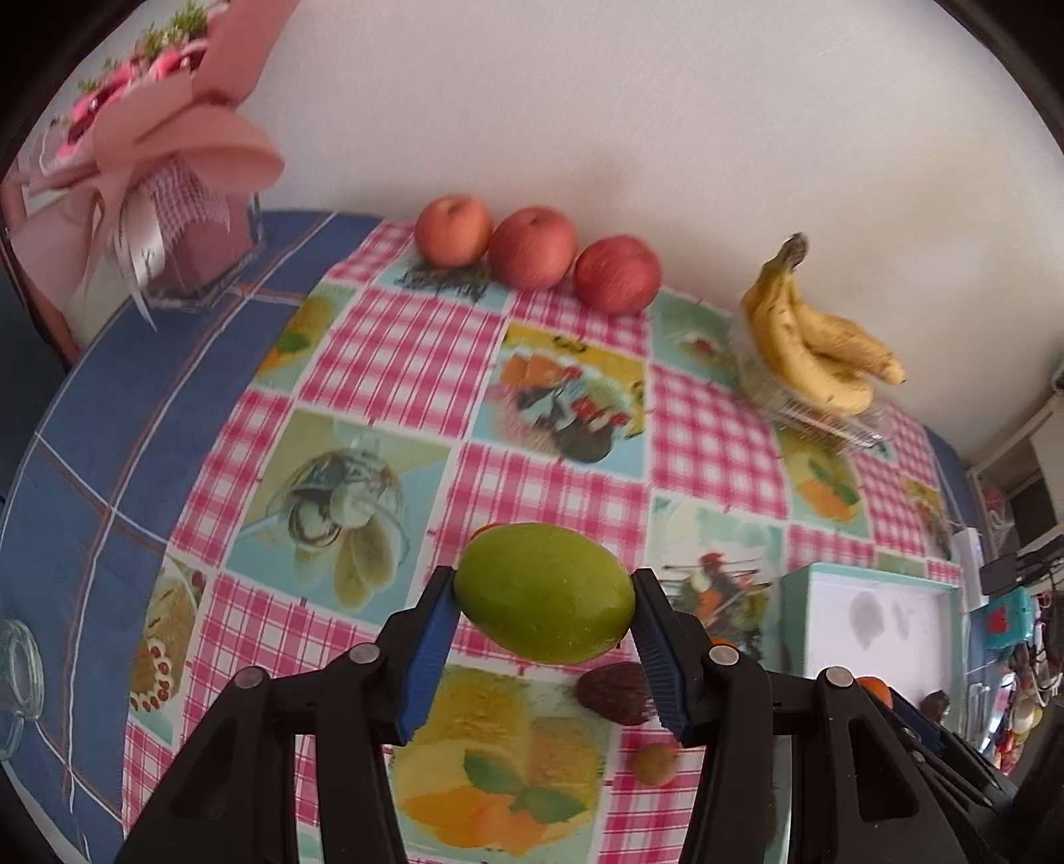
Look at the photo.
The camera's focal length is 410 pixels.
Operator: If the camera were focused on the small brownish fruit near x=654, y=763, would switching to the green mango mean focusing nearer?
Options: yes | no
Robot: yes
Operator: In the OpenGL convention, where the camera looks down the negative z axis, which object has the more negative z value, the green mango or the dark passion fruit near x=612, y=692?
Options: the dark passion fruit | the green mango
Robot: the dark passion fruit
